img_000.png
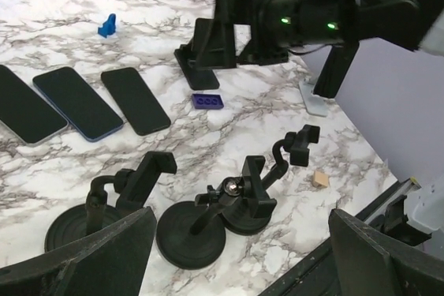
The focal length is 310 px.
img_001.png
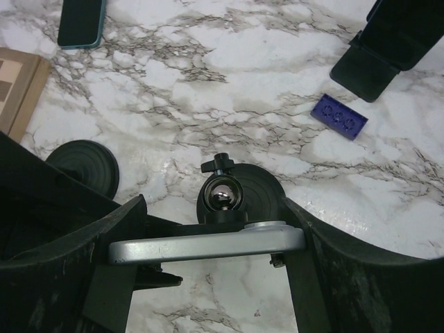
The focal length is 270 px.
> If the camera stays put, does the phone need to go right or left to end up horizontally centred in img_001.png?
Right.
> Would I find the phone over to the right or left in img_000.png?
Left.
